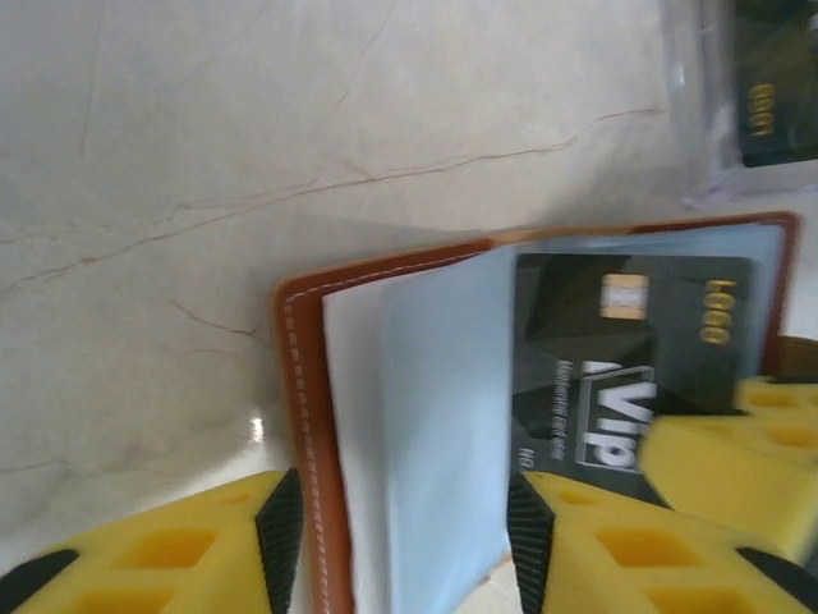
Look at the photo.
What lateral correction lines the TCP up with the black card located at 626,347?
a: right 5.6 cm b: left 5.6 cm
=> a: right 5.6 cm
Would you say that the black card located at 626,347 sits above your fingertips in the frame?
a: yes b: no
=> a: yes
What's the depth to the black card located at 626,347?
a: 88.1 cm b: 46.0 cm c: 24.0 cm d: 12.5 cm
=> d: 12.5 cm
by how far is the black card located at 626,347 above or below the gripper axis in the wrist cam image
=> up 0.9 cm
